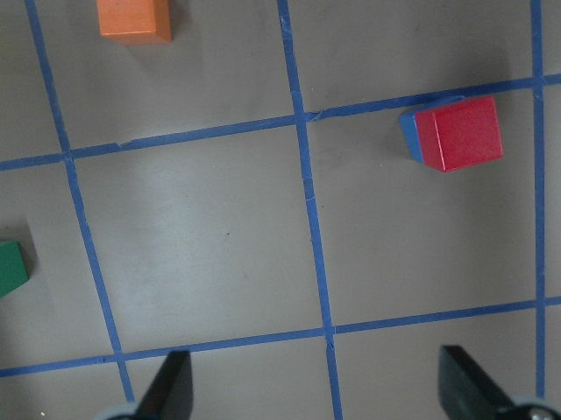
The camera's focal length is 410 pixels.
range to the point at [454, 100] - 35.8 centimetres
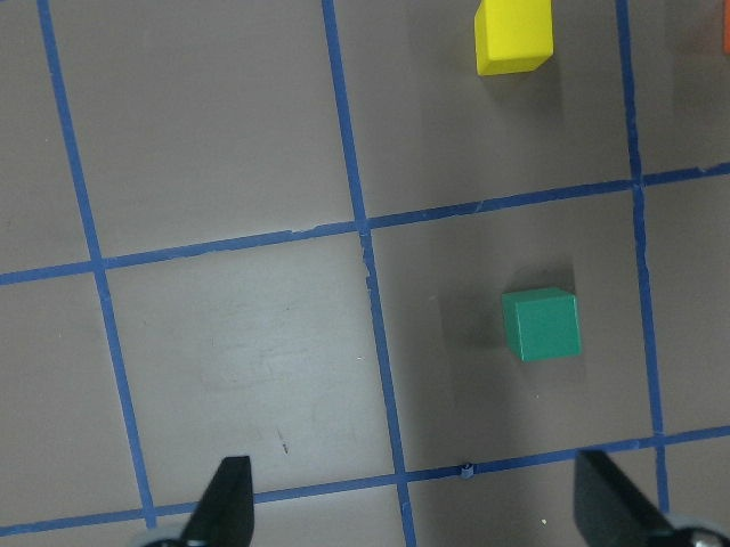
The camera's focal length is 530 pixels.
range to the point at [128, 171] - 46.0 centimetres
